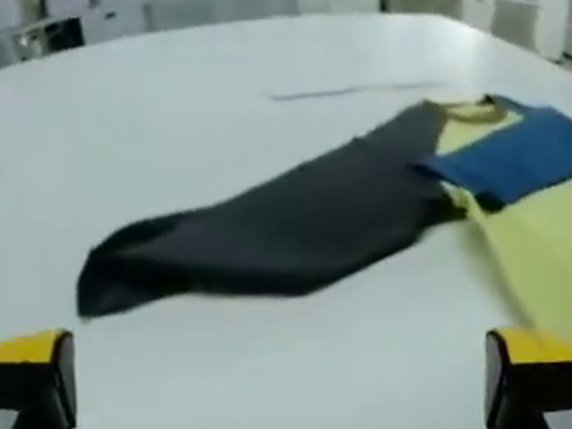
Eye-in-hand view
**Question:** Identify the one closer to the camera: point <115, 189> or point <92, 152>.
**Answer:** point <115, 189>

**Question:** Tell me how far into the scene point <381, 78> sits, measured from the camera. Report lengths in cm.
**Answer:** 54.9

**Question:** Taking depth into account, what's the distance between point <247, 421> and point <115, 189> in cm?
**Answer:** 25.1

